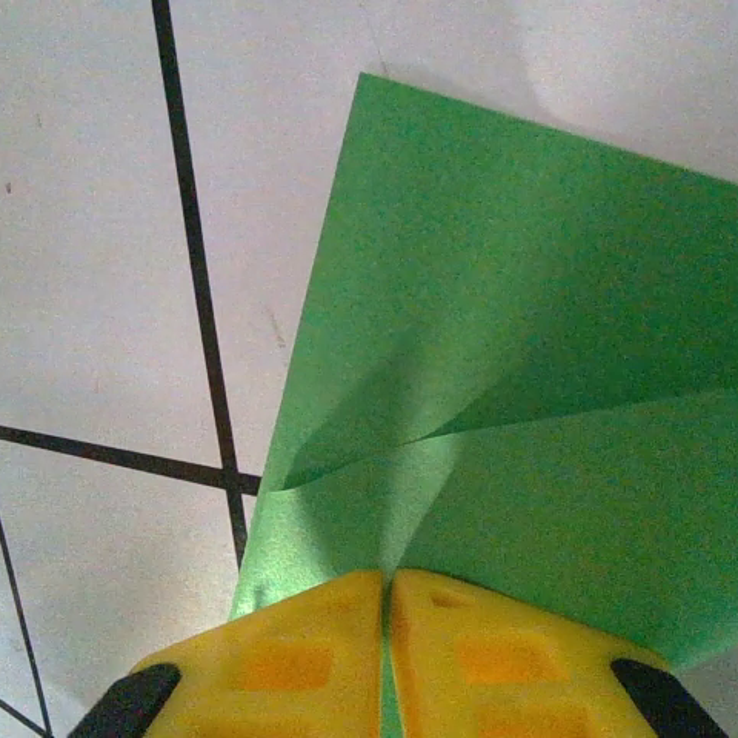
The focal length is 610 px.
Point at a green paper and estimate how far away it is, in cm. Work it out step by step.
Position in the image: (580, 391)
Edge pixels: (547, 608), (654, 162)
Span in the image = sqrt((654 - 547)^2 + (608 - 162)^2) = 459 px
Physical span: about 5.3 cm
Distance = focal length * physical span / span in the image = 610 * 5.3 / 459 = 7.0 cm
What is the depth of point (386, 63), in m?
0.073
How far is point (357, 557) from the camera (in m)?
0.091
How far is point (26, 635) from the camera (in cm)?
17.7
